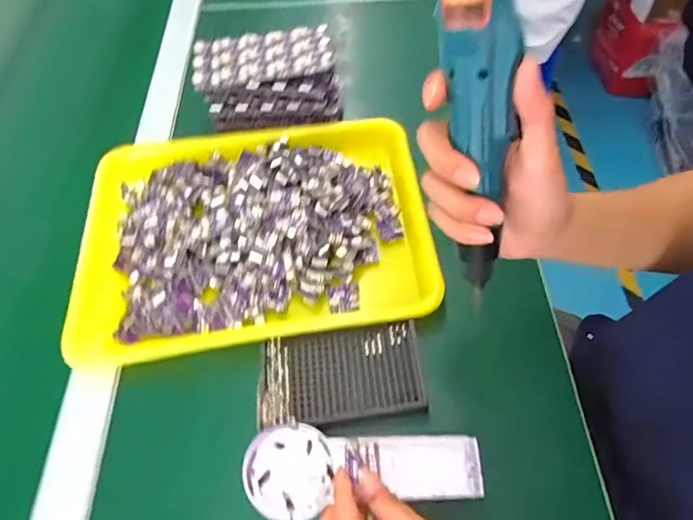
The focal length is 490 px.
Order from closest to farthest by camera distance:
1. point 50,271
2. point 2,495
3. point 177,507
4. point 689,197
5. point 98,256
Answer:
point 689,197 < point 177,507 < point 98,256 < point 2,495 < point 50,271

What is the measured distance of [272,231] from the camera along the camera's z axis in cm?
48.2

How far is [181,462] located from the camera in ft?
1.602

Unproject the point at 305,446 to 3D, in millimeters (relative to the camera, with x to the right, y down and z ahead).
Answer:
(-29, 137, 377)

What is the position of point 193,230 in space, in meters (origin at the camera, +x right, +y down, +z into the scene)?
(-0.151, -0.031, 0.510)

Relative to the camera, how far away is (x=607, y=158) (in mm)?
1572

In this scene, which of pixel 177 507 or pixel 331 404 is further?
pixel 177 507

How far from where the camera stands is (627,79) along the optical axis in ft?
4.887

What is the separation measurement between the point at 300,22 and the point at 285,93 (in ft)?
0.970

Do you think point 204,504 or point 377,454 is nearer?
point 377,454

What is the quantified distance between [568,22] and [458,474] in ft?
3.065

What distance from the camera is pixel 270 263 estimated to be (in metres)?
0.479

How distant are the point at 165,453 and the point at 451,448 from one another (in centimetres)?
26.9

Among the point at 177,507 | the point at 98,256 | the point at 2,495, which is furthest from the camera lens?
the point at 2,495

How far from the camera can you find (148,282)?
1.599ft

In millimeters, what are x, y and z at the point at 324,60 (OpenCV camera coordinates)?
(-22, -213, 523)

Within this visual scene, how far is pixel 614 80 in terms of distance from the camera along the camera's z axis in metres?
1.502

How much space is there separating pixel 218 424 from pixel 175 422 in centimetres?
4.0

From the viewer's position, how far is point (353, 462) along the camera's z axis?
1.247ft

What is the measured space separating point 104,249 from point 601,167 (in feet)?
5.174

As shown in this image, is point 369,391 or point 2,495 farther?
point 2,495

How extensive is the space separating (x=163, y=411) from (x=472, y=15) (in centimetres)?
44.3

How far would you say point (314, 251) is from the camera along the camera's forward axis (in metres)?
0.479
